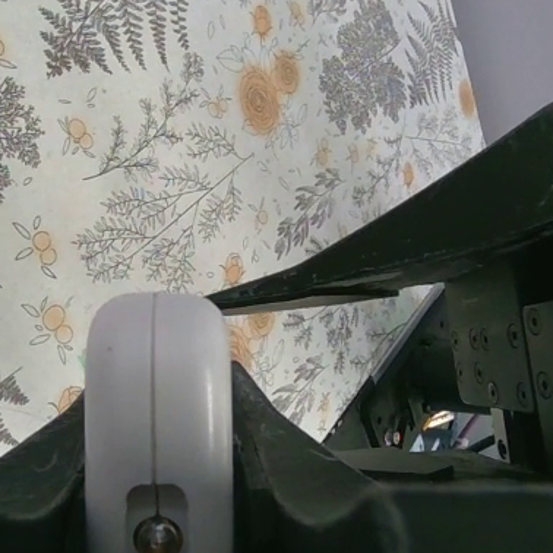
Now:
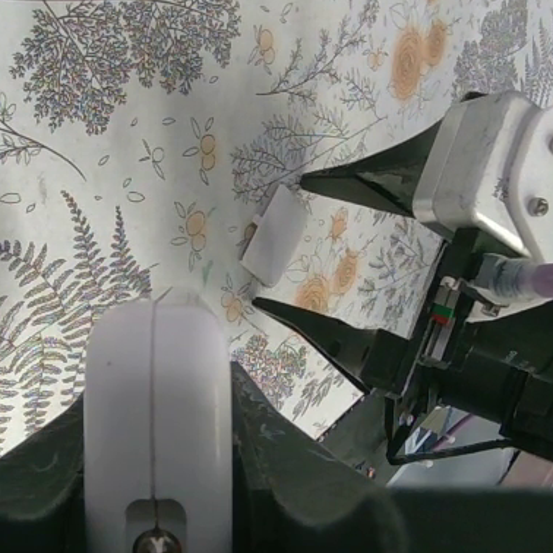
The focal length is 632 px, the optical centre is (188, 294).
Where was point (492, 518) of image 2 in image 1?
on the gripper
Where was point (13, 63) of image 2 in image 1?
out of view
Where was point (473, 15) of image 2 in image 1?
[322, 34]
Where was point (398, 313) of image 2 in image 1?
[346, 335]
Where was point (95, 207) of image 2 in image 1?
out of view
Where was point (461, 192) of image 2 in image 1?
moved
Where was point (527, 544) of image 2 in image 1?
on the gripper
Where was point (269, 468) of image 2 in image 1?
on the gripper
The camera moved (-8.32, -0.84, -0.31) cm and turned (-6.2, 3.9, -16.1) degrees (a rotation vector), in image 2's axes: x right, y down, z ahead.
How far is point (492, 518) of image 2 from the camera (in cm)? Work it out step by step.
Same point in image 1: it moves with the camera, so can't triangulate
Depth ≈ 3.3 cm
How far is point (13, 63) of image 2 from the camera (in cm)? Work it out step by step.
Same point in image 1: out of view, so can't triangulate
Depth ≈ 21.1 cm
